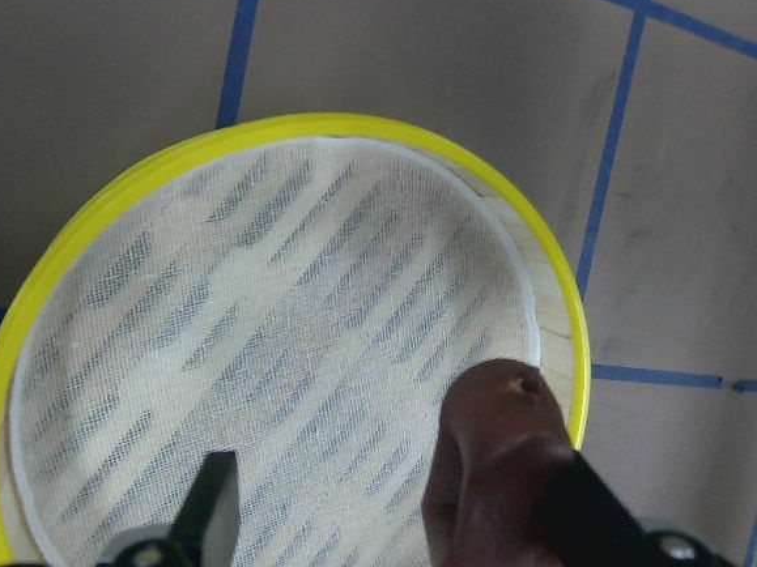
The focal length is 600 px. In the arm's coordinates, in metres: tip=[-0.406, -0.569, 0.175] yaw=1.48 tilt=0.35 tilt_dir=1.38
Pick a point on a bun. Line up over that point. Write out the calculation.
Bun: at (496, 456)
Spot straight below the gripper: (299, 371)
Gap right in the image ≈ 0.010 m
Gap up in the image ≈ 0.018 m, after correcting for the viewing angle (in raw pixels, the point is below the landing spot)
Image right, in the arm's axes = (cos(yaw), sin(yaw)) = (cos(1.48), sin(1.48)) = (0.091, 0.996)
Image up, in the arm's axes = (-sin(yaw), cos(yaw)) = (-0.996, 0.091)
Move = gap right × image right + gap up × image up = 0.010 × (0.091, 0.996) + 0.018 × (-0.996, 0.091) = (-0.017, 0.012) m
Target = tip + move = (-0.406, -0.569) + (-0.017, 0.012) = (-0.423, -0.557) m
Length of the move = √((-0.017)² + 0.012²) = 0.021 m
Lined up to begin with (within 0.02 m)? 0.021 ≥ 0.02, so no
